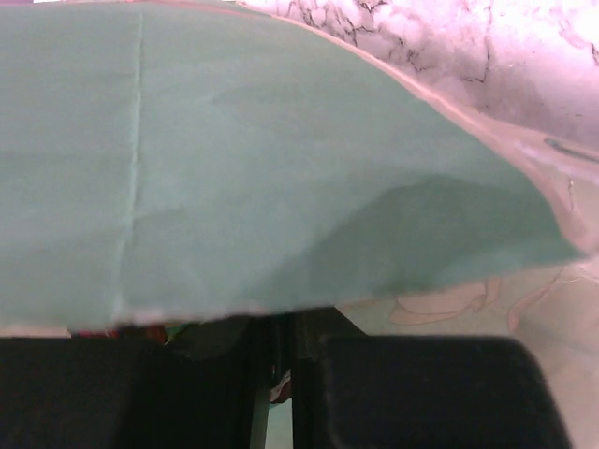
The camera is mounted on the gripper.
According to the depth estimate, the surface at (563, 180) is 0.16 m from the camera.
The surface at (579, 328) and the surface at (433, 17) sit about 0.16 m from each other.
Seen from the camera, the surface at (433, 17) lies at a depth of 0.17 m.
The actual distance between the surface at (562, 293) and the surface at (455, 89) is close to 0.11 m.
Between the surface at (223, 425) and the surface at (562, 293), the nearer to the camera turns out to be the surface at (223, 425).
